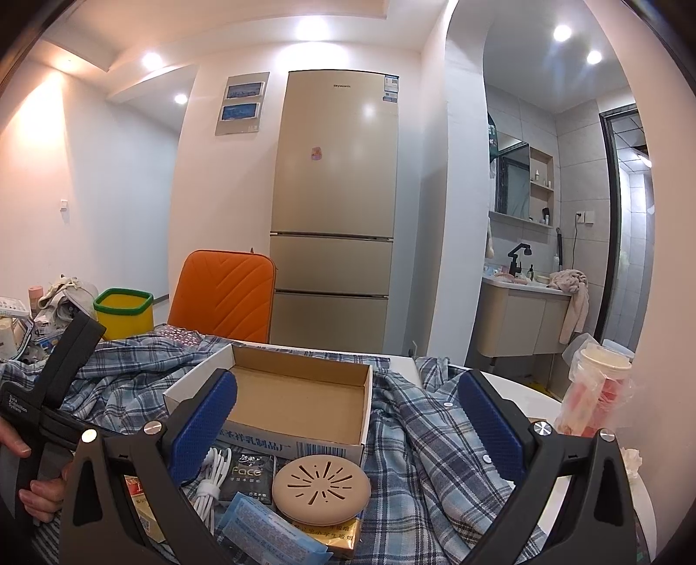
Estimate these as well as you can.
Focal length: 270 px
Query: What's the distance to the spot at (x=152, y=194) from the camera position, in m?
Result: It's about 2.470 metres away.
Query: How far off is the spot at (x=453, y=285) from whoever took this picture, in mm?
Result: Looks like 1207 millimetres.
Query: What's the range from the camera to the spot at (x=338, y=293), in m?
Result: Its depth is about 1.124 metres.
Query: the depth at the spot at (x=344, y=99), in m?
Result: Close to 0.952 metres.
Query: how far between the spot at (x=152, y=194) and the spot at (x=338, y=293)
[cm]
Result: Around 296.5 centimetres, point to point.
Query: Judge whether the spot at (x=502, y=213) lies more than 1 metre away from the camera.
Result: Yes
